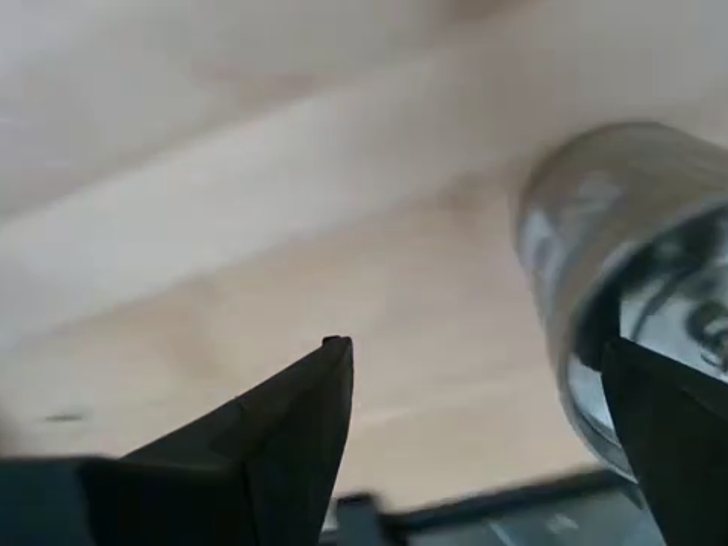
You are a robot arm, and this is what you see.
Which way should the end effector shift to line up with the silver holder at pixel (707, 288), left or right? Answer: right
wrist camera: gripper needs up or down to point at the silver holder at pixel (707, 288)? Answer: up
